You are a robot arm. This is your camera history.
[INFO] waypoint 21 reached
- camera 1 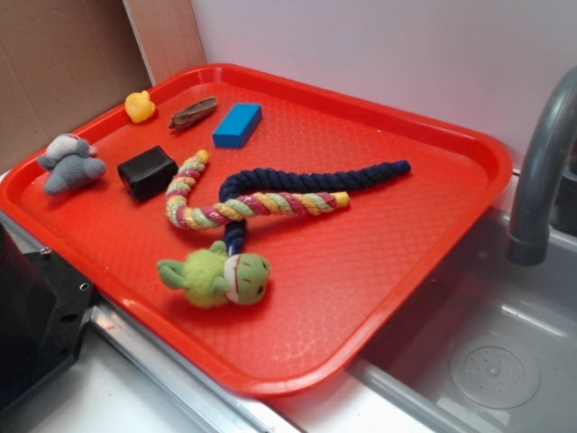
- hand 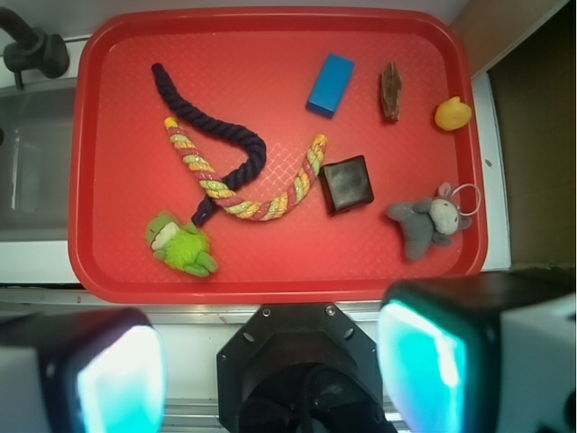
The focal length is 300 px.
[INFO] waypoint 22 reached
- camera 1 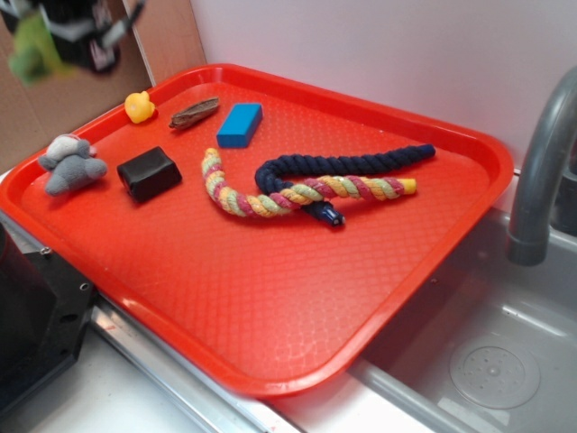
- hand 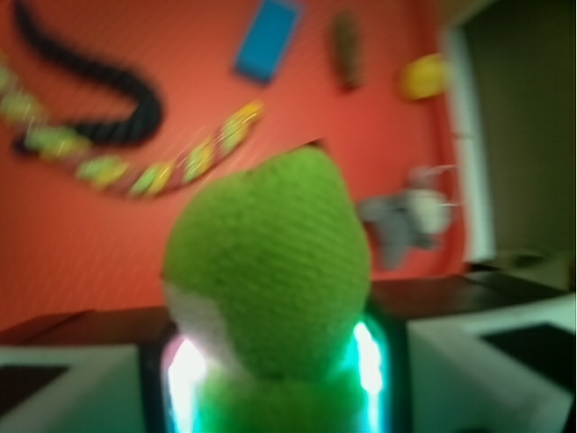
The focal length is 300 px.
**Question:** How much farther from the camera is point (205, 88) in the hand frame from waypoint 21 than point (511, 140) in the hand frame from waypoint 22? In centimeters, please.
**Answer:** 5.4 centimetres.

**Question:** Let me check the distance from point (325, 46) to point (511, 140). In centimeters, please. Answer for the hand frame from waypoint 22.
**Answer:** ~17.7 centimetres.

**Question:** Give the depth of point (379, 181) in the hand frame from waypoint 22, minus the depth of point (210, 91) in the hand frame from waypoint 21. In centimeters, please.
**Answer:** -5.8 centimetres.

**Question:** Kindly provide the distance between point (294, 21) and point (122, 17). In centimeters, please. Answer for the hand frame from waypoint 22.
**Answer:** ~12.1 centimetres.

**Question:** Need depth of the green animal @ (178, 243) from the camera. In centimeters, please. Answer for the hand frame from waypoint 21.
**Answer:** ~25.4 centimetres.

